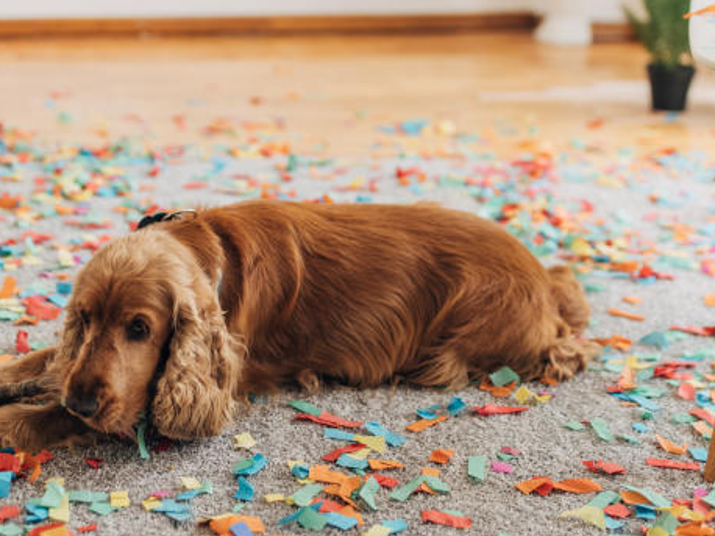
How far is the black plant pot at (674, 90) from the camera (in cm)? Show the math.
Opposite edges: (671, 63), (671, 113)
Real size ≈ 15.1 cm
Apparent size = 113 - 63 = 50 px
Focal length ≈ 1240 px
Distance = focal length × real size / apparent size = 1240 × 15.1 / 50 = 374.5 cm
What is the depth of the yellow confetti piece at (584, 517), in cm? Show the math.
Opposite edges: (561, 513), (605, 525)
Real size ≈ 5.8 cm
Apparent size = √((605 - 561)² + (525 - 513)²) = 46 px
Distance = focal length × real size / apparent size = 1240 × 5.8 / 46 = 156.3 cm
